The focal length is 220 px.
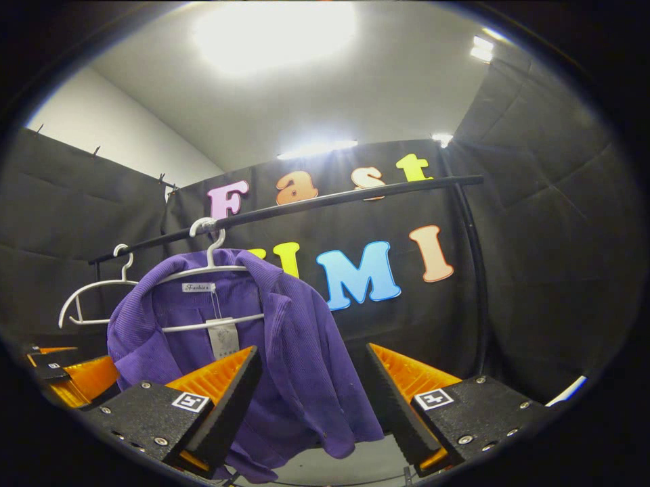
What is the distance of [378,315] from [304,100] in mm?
2694

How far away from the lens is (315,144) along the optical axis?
3.101 m

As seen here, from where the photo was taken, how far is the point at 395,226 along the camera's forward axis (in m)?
1.012

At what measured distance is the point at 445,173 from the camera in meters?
1.066

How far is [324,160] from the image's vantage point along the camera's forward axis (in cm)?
115.8

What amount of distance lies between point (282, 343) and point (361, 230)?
0.787 metres

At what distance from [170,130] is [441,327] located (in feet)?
12.541

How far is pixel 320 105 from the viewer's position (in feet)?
7.333

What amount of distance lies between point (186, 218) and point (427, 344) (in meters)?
1.559

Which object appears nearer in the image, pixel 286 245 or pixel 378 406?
pixel 378 406

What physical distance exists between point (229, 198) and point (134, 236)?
0.772m

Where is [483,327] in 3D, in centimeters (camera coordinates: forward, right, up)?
(77.2, 78.1, -45.3)

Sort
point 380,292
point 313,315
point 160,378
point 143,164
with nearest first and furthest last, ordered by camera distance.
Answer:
point 160,378 < point 313,315 < point 380,292 < point 143,164

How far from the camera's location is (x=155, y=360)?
0.630ft

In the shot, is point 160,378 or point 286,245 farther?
point 286,245

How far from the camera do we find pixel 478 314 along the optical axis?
824 mm

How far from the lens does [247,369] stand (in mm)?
110

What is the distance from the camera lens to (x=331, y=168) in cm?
114.1

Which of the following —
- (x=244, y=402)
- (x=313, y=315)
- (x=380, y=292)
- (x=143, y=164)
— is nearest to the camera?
(x=244, y=402)

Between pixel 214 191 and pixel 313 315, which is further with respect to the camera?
pixel 214 191

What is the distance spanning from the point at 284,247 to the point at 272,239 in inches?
3.45

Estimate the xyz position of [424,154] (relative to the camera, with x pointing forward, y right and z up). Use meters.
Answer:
(1.120, 0.612, 0.611)

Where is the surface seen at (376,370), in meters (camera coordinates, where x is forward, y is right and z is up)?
(0.111, 0.034, -0.089)
